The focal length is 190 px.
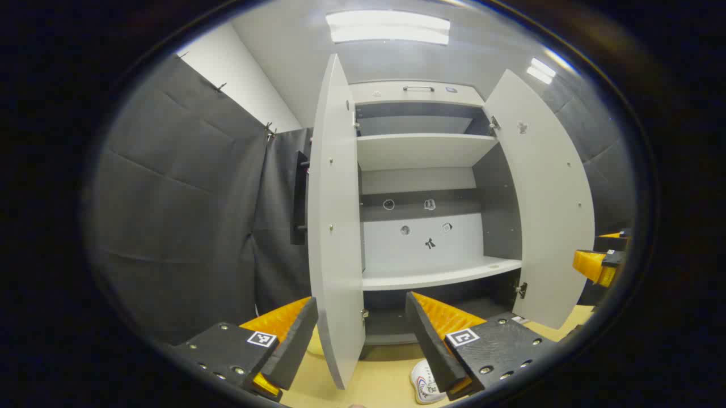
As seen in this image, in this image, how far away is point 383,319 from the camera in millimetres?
496

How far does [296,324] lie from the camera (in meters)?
0.093

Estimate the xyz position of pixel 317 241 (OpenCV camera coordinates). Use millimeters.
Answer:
(-53, 45, 204)

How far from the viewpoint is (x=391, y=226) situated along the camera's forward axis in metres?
0.685

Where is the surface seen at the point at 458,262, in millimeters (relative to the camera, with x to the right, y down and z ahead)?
(371, 241, 613)

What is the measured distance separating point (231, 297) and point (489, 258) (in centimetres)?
113.0

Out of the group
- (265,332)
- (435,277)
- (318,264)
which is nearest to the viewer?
(265,332)

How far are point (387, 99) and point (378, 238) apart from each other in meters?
0.615

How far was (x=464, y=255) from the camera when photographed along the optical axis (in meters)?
0.613

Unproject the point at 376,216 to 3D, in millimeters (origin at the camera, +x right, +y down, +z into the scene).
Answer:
(52, 39, 702)

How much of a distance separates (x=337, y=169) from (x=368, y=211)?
0.433 m

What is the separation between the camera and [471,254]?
60.9 centimetres

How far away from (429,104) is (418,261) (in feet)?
2.314

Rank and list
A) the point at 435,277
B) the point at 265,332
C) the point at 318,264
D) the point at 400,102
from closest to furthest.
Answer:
1. the point at 265,332
2. the point at 318,264
3. the point at 435,277
4. the point at 400,102

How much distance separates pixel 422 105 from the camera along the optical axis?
1.946 ft

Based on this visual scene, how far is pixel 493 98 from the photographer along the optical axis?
42.0 centimetres

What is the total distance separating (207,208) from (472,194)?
4.091 feet

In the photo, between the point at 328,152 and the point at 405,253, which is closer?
the point at 328,152

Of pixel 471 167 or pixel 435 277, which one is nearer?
pixel 435 277

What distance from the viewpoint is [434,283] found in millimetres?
360

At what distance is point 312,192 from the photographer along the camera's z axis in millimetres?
220

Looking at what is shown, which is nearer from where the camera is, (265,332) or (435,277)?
(265,332)

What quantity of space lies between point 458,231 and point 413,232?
184 mm
